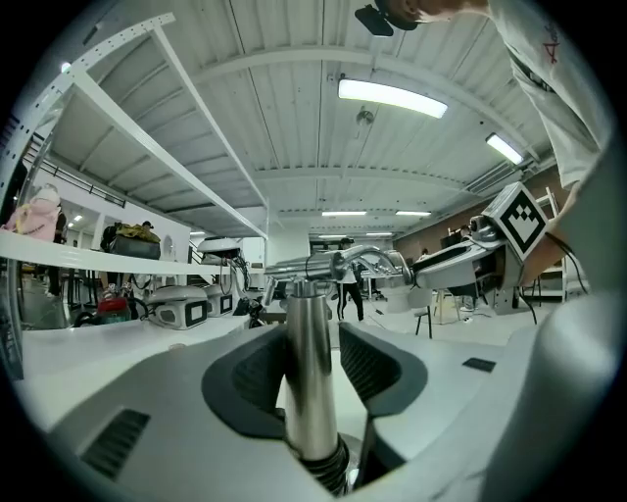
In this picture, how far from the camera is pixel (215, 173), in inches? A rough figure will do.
42 in
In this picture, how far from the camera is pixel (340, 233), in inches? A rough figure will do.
188 in
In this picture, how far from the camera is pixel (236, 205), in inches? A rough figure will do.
68 in
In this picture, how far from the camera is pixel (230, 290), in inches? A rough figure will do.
45 in
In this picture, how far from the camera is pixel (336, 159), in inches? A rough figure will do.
91 in
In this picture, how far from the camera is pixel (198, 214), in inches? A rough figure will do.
37 in
